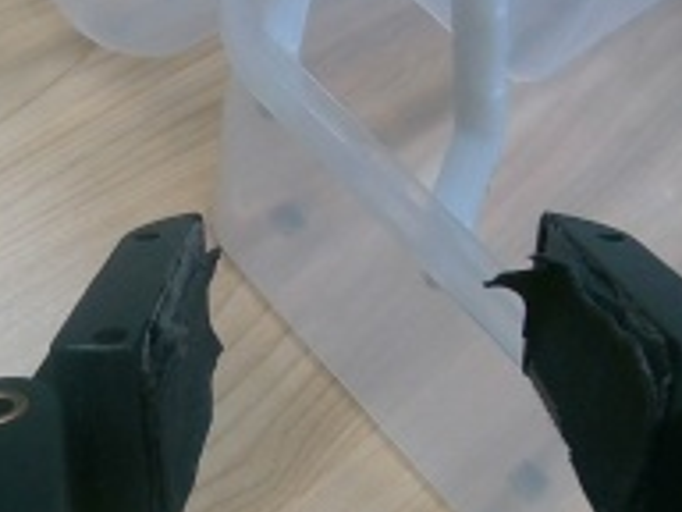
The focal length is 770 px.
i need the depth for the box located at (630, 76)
Around 13.9in.

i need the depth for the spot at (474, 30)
Around 5.8in.

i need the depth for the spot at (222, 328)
Around 9.9in.

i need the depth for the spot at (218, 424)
Around 9.3in.

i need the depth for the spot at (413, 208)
Around 6.6in.

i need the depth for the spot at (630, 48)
Around 14.3in.

